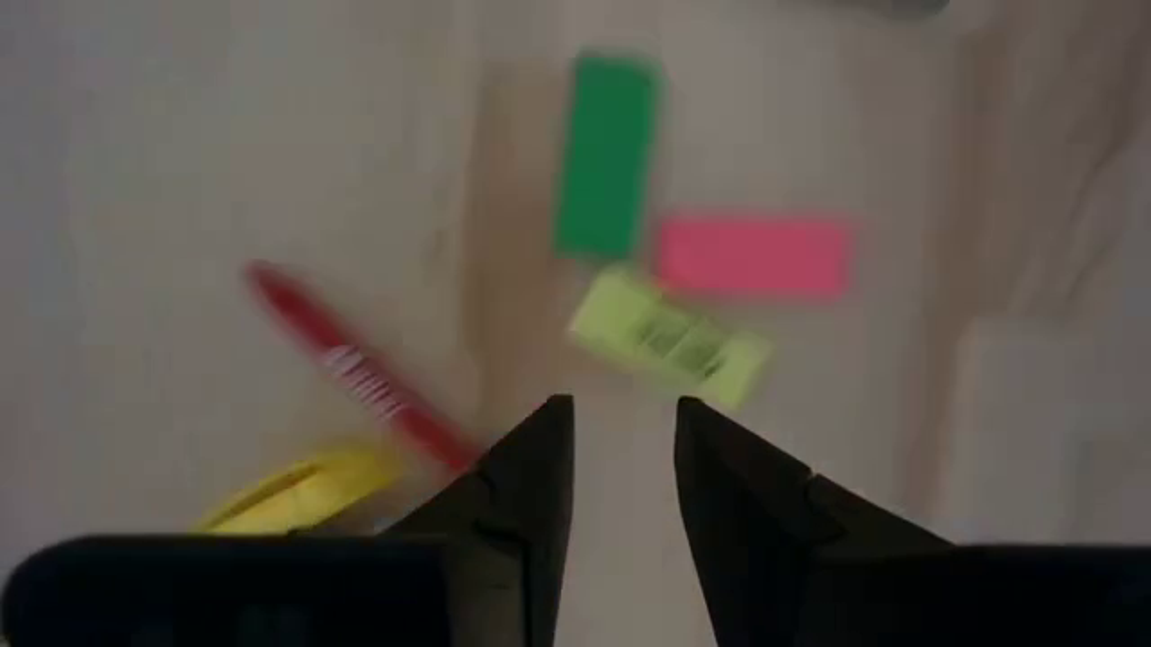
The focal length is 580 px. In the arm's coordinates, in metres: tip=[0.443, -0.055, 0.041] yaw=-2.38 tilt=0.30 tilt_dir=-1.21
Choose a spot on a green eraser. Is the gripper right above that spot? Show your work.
Green eraser: at (617, 81)
Going straight down, the gripper lands at: (596, 388)
Gap right in the picture ≈ 0.005 m
Gap up in the picture ≈ 0.077 m
Picture right, in the arm's axes = (cos(yaw), sin(yaw)) = (cos(-2.38), sin(-2.38)) = (-0.724, -0.690)
Picture up, in the arm's axes = (-sin(yaw), cos(yaw)) = (0.690, -0.724)
Move = gap right × picture right + gap up × picture up = 0.005 × (-0.724, -0.690) + 0.077 × (0.690, -0.724) = (0.050, -0.059) m
New position = tip + move = (0.443, -0.055) + (0.050, -0.059) = (0.493, -0.114) m
Length of the move = √(0.050² + (-0.059)²) = 0.077 m
Lined up (within 0.02 m)? 0.077 ≥ 0.02, so no
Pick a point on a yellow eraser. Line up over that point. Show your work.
Yellow eraser: at (660, 340)
Going straight down, the gripper lands at: (596, 388)
Gap right in the picture ≈ 0.017 m
Gap up in the picture ≈ 0.013 m
Picture right, in the arm's axes = (cos(yaw), sin(yaw)) = (cos(-2.38), sin(-2.38)) = (-0.724, -0.690)
Picture up, in the arm's axes = (-sin(yaw), cos(yaw)) = (0.690, -0.724)
Move = gap right × picture right + gap up × picture up = 0.017 × (-0.724, -0.690) + 0.013 × (0.690, -0.724) = (-0.003, -0.021) m
New position = tip + move = (0.443, -0.055) + (-0.003, -0.021) = (0.440, -0.076) m
Length of the move = √((-0.003)² + (-0.021)²) = 0.021 m
Lined up before the move (within 0.02 m)? 0.021 ≥ 0.02, so no
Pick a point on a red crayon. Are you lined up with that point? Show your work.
Red crayon: at (333, 347)
Going straight down, the gripper lands at: (596, 388)
Gap right in the picture ≈ -0.065 m
Gap up in the picture ≈ 0.013 m
Picture right, in the arm's axes = (cos(yaw), sin(yaw)) = (cos(-2.38), sin(-2.38)) = (-0.724, -0.690)
Picture up, in the arm's axes = (-sin(yaw), cos(yaw)) = (0.690, -0.724)
Move = gap right × picture right + gap up × picture up = -0.065 × (-0.724, -0.690) + 0.013 × (0.690, -0.724) = (0.056, 0.035) m
New position = tip + move = (0.443, -0.055) + (0.056, 0.035) = (0.499, -0.020) m
Length of the move = √(0.056² + 0.035²) = 0.066 m
Lined up (within 0.02 m)? 0.066 ≥ 0.02, so no
